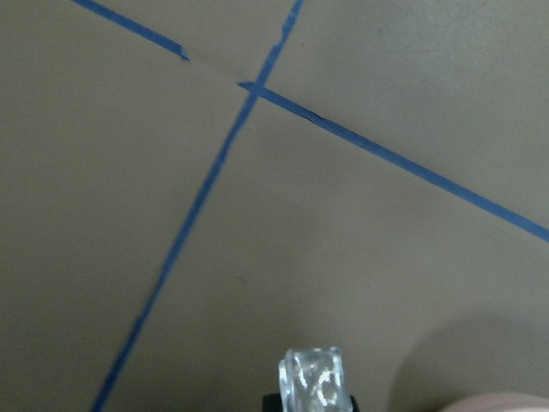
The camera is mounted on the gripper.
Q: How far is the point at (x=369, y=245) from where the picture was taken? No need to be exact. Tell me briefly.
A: About 38 cm.
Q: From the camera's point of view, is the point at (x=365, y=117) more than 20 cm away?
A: yes
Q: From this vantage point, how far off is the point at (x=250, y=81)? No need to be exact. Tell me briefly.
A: I'd say 39 cm.
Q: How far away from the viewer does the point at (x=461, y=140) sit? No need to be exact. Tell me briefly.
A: Around 37 cm.
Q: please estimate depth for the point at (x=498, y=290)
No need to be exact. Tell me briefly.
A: Depth: 37 cm.
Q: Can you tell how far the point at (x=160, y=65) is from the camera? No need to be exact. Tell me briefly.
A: I'd say 40 cm.
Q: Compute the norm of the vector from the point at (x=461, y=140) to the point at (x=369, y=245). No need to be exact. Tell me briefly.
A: roughly 13 cm
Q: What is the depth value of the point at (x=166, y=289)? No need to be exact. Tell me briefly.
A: Close to 40 cm.
